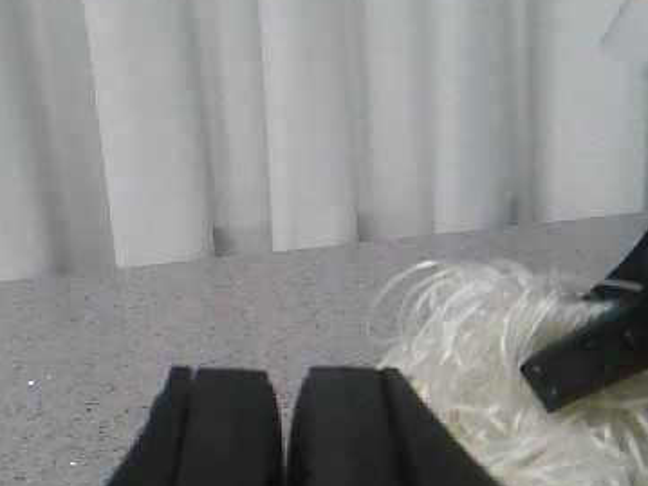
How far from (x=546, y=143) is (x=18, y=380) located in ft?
1.524

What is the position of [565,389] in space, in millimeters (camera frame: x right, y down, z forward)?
(89, 54, 333)

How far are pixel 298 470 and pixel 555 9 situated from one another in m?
0.683

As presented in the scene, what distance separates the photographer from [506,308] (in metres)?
0.363

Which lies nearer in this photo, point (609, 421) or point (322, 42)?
point (609, 421)

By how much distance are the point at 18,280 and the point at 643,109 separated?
0.528 meters

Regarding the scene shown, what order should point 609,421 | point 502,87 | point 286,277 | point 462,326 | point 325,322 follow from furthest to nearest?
point 502,87 > point 286,277 > point 325,322 > point 462,326 > point 609,421

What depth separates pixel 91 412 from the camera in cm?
52.0

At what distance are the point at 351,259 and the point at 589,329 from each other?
389mm

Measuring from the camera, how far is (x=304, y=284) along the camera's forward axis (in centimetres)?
67.2

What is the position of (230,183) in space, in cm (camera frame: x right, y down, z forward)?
(-8.1, -5.1, 75.4)

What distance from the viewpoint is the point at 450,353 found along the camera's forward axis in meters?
0.372

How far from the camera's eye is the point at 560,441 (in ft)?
1.122

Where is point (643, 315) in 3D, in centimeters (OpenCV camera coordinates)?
(11.1, 2.5, 31.5)

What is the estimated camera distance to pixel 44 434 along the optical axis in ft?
1.647

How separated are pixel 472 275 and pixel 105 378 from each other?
0.270m

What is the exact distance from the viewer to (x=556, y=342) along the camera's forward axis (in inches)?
13.39

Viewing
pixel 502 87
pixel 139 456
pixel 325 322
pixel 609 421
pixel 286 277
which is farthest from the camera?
pixel 502 87

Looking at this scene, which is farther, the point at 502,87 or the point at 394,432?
the point at 502,87

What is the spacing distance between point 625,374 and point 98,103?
0.486 meters

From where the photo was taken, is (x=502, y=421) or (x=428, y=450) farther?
(x=502, y=421)

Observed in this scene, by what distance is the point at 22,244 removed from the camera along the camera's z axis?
72.8cm

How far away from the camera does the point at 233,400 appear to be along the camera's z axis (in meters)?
0.105
